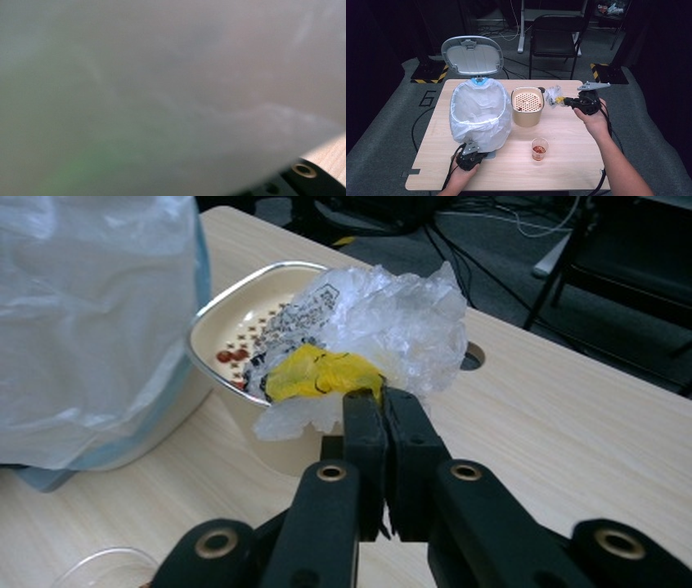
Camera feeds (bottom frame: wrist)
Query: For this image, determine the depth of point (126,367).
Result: 0.258m
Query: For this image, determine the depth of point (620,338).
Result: 1.291m
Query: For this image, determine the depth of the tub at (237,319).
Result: 0.303m
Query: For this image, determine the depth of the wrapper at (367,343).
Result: 0.140m
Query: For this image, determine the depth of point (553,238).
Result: 1.679m
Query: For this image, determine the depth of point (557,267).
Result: 0.964m
